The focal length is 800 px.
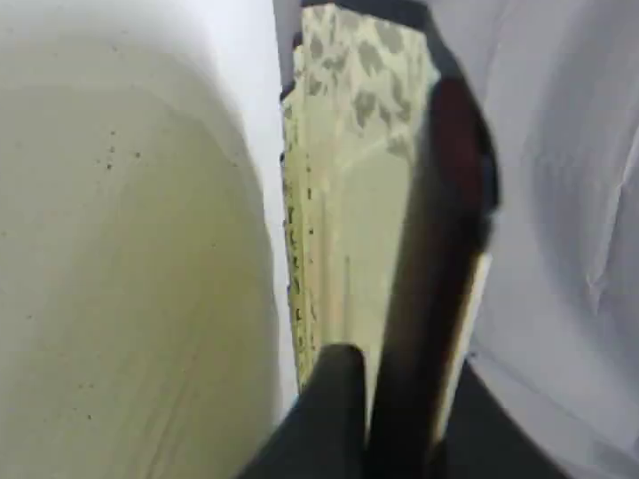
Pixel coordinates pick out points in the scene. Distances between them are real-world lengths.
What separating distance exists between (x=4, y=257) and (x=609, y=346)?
179.3 cm

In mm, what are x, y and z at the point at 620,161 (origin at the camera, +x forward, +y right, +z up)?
(1430, 551, 142)

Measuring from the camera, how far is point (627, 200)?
1.487 m

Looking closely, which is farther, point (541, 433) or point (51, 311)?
point (541, 433)

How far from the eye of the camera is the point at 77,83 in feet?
0.708

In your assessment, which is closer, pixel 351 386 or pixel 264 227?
pixel 351 386

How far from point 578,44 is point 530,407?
1077 millimetres

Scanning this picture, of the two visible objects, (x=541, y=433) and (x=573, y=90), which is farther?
(x=541, y=433)

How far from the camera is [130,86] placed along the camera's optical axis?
0.246 metres

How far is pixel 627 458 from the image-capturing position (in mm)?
2176

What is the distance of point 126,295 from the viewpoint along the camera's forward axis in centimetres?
26.2

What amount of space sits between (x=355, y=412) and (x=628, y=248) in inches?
62.78

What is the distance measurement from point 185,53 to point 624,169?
130.8 cm

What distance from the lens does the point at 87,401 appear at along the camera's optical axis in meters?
0.248

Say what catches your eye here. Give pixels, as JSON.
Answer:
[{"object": "fan", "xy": [358, 162]}]

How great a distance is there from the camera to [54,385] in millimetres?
227

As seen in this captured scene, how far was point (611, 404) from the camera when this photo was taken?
1.985 metres

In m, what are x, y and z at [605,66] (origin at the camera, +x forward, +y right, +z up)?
(1.309, 0.480, 0.291)
